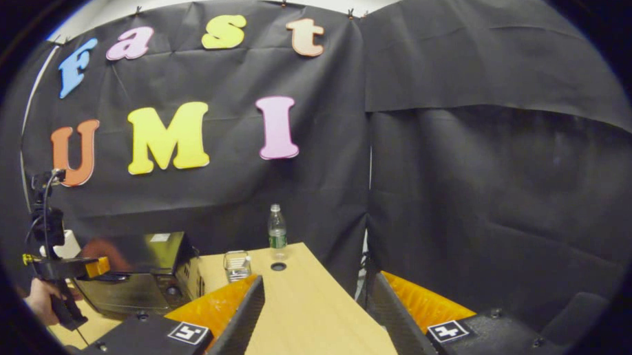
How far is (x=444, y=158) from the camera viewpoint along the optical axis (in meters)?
0.711

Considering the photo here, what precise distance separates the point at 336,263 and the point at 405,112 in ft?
3.069

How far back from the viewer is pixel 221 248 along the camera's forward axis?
0.840 m

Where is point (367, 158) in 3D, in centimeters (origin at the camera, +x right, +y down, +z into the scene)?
(25.2, -10.7, 106.9)

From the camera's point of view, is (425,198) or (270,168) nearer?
(425,198)

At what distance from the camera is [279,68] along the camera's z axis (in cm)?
88.5

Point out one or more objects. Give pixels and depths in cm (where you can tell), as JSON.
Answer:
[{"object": "bottle", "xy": [277, 228], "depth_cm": 73.4}, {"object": "oven", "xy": [139, 277], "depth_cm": 29.8}, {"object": "glass", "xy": [237, 265]}]

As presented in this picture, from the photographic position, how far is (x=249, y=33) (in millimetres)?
800

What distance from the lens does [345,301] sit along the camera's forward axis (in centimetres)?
50.1

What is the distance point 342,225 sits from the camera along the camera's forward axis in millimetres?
1072

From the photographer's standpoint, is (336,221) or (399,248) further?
(336,221)

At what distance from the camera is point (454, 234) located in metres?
0.673

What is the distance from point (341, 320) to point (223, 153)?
768 millimetres

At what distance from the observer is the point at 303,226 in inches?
39.68

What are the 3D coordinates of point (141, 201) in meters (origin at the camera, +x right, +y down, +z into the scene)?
(-0.697, 0.095, 0.678)

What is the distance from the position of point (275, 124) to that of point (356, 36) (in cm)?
78.2

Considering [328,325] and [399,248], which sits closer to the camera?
[328,325]

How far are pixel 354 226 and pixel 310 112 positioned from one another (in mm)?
680
